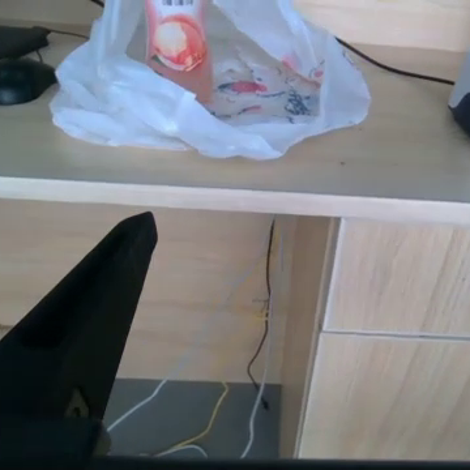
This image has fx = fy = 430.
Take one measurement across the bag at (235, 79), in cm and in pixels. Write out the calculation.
Real span ≈ 30.0 cm
Edge pixels: (59, 79), (363, 79)
Apparent span = 363 - 59 = 304 px
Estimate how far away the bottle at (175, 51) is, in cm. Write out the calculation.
Real span ≈ 5.7 cm
Edge pixels: (147, 52), (207, 50)
Apparent span = sqrt((207 - 147)^2 + (52 - 50)^2) = 60 px
Depth = focal length * real span / apparent span = 430 * 5.7 / 60 = 40.9 cm
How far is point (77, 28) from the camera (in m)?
0.67
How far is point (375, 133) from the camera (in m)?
0.42
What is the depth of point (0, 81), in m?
0.42
